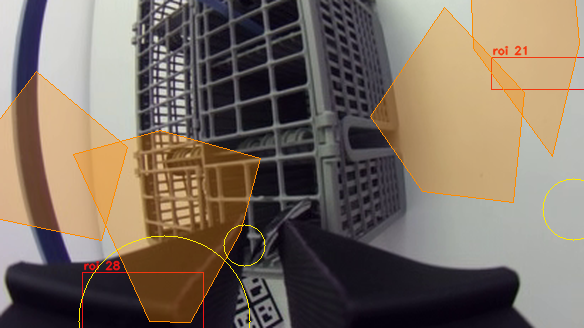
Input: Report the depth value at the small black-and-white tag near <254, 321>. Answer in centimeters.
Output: 27.0cm
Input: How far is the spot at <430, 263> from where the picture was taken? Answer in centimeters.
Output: 21.4cm
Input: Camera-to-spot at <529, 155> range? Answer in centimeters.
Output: 17.2cm
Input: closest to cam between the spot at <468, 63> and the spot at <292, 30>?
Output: the spot at <292, 30>
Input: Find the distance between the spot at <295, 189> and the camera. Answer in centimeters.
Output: 14.0cm
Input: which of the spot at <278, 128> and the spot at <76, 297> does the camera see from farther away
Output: the spot at <278, 128>
